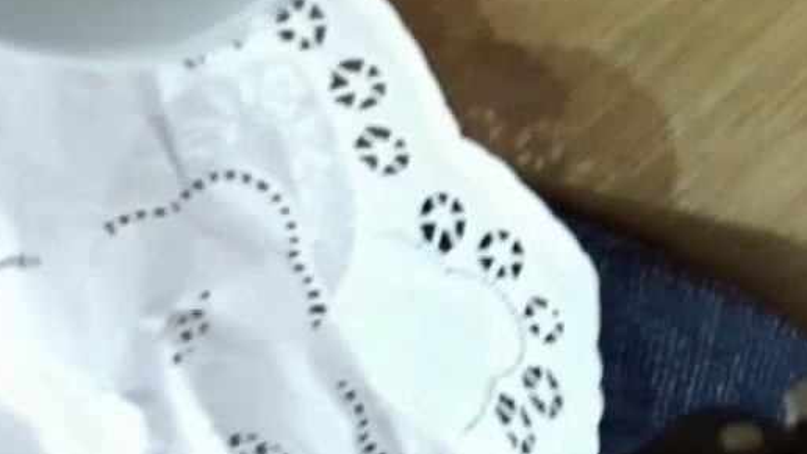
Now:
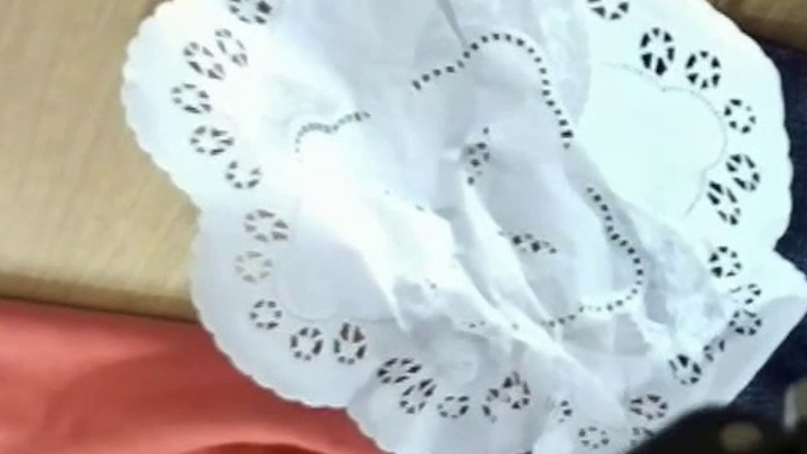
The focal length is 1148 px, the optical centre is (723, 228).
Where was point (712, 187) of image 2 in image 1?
[502, 401]
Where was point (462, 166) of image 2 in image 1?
[166, 339]
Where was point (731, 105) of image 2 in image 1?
[533, 304]
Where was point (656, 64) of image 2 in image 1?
[439, 239]
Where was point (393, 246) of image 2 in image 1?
[71, 426]
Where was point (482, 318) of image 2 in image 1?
out of view
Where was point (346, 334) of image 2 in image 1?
out of view
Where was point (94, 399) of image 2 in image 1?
out of view
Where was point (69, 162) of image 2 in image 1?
out of view
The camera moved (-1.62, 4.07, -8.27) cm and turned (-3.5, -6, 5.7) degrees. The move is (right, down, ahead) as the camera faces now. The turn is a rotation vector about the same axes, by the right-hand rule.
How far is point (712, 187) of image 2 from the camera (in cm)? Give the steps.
In image 1: (502, 401)
Lens distortion: small
With the camera's turn undone = (502, 401) rotated by (3.5, 6, -5.7) degrees = (640, 343)
Parallax in y = 343 - 187 = 156 px
Pixels from centre = 343 - 228 = 115 px
Depth = (focal length * move down - pixels from centre * move ahead) / parallax = (1148 * 4.07 - 115 * (-8.27)) / 156 = (4672.36 - (-951.05)) / 156 = 5623.41 / 156 = 36.0 cm
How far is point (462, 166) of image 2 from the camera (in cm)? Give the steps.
In image 1: (166, 339)
Lens distortion: small
With the camera's turn undone = (166, 339) rotated by (3.5, 6, -5.7) degrees = (320, 312)
Parallax in y = 312 - 166 = 146 px
Pixels from centre = 312 - 228 = 84 px
Depth = (focal length * move down - pixels from centre * move ahead) / parallax = (1148 * 4.07 - 84 * (-8.27)) / 146 = (4672.36 - (-694.68)) / 146 = 5367.04 / 146 = 36.8 cm
